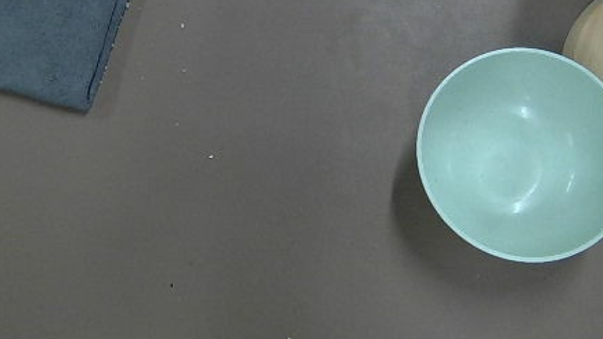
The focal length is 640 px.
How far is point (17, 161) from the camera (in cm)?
45.9
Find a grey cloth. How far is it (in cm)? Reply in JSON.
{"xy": [29, 24], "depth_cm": 47.0}
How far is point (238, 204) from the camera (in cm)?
44.8
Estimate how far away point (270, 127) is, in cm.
45.8
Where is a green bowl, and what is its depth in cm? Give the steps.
Position in the image: (527, 148)
Edge pixels: (526, 49), (526, 260)
Size in pixels = 260 - 49 = 211 px
Real size ≈ 13.2 cm
Depth = focal length · real size / size in pixels = 640 · 13.2 / 211 = 40.0 cm
